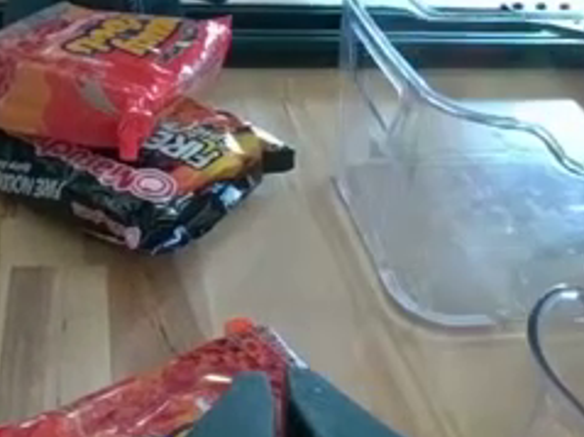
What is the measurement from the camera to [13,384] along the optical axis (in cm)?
29.5

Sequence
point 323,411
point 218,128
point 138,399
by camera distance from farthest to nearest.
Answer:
point 218,128 → point 138,399 → point 323,411

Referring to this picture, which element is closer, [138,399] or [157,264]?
[138,399]

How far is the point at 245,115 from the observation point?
19.87 inches

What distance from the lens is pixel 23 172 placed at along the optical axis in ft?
1.236

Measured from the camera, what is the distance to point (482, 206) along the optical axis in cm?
45.0

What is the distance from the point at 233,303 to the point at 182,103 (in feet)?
0.394

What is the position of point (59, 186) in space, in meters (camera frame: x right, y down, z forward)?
(-0.110, -0.015, 0.368)

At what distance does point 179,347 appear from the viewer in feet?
1.066

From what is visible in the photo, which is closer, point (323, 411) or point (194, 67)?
point (323, 411)

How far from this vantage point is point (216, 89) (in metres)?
0.534

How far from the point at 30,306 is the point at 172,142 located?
0.357ft

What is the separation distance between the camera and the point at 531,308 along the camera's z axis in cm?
37.8

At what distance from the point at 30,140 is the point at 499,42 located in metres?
0.378

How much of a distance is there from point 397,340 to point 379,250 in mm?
66

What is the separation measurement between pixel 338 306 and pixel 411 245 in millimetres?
67

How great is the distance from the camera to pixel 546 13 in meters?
0.666

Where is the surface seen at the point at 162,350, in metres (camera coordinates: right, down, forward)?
(-0.054, 0.055, 0.323)

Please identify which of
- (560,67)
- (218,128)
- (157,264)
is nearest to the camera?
(157,264)

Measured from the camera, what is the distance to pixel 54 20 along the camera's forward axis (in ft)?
1.416

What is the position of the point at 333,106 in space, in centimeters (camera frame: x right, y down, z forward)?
(2.6, -7.3, 53.3)

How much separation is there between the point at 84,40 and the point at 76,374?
188 mm

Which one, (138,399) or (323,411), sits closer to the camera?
(323,411)
